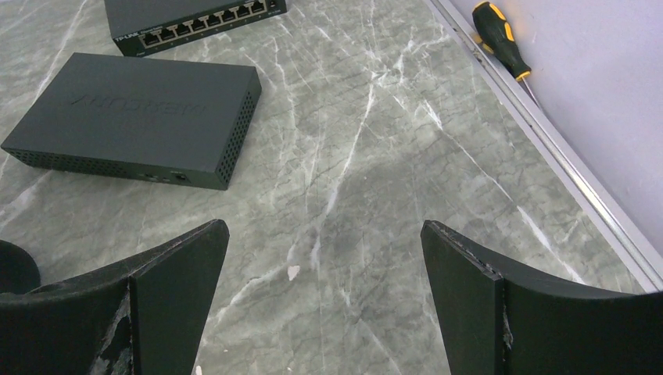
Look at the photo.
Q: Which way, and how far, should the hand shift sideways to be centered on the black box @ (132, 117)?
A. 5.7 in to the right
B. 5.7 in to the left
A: B
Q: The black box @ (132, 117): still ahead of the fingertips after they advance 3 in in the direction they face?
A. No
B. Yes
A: B
